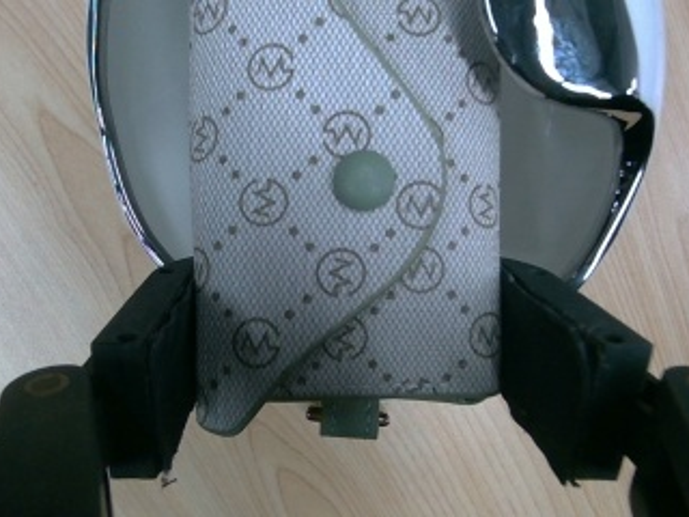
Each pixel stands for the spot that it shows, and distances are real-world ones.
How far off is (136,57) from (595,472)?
0.128 meters

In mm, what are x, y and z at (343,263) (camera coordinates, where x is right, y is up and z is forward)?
(0, -1, 79)

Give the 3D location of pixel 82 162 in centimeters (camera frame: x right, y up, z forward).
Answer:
(-10.3, 3.8, 17.6)

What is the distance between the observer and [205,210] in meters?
0.079

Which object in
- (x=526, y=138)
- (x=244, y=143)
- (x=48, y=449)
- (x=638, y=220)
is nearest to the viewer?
(x=48, y=449)

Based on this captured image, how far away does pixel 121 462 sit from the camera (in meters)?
0.067

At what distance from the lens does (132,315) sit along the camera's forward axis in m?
0.070

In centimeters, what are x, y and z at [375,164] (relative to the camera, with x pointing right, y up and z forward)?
(0.5, 1.5, 7.8)

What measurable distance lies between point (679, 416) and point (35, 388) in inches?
3.26

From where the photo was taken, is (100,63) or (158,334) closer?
(158,334)

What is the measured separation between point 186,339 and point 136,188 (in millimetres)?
60

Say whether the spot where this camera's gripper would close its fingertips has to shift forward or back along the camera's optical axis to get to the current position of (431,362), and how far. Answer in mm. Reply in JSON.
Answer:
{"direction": "back", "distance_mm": 30}

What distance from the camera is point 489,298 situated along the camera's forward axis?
8.5 centimetres

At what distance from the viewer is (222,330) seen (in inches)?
3.13

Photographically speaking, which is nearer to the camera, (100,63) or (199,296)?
(199,296)

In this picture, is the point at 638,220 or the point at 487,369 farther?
the point at 638,220

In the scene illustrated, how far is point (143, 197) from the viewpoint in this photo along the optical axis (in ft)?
0.396

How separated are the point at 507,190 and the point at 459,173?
2.5cm

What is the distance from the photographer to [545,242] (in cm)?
10.6

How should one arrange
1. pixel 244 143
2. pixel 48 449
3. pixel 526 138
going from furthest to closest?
pixel 526 138 → pixel 244 143 → pixel 48 449

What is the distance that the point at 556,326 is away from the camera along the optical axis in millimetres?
74

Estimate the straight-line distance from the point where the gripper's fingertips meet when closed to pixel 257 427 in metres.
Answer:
0.127

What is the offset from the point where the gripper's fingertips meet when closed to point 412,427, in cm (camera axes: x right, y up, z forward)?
(3.2, -7.4, 11.3)

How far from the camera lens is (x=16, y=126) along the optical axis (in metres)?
0.169

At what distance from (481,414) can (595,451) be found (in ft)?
0.561

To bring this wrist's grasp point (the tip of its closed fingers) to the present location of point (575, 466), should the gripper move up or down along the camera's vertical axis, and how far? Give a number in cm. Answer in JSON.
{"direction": "down", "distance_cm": 2.4}
